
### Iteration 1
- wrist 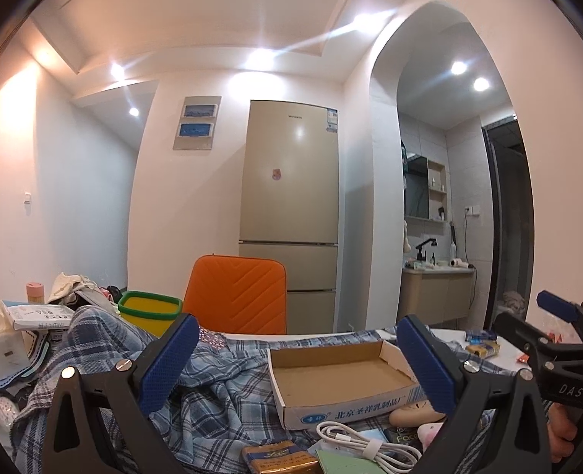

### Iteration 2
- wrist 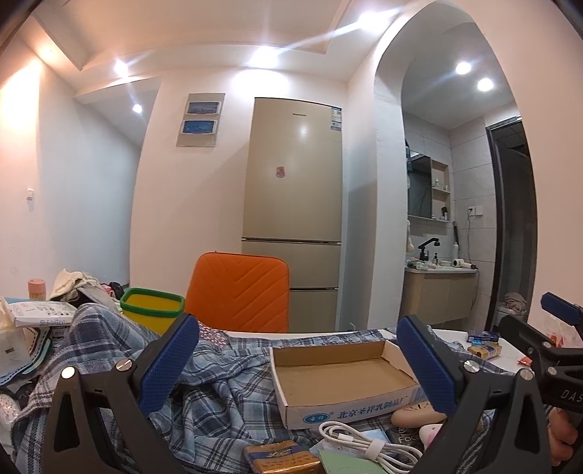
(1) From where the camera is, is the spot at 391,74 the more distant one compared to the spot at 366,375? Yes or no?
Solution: yes
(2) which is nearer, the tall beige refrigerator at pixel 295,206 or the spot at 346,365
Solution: the spot at 346,365
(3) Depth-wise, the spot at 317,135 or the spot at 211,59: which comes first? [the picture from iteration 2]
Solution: the spot at 317,135
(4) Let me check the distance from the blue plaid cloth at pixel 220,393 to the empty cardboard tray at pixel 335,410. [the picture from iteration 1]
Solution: 15.4 cm
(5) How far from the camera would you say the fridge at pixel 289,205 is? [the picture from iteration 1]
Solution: 120.5 cm
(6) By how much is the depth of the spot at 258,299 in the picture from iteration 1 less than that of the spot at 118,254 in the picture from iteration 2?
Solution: 199.8 cm
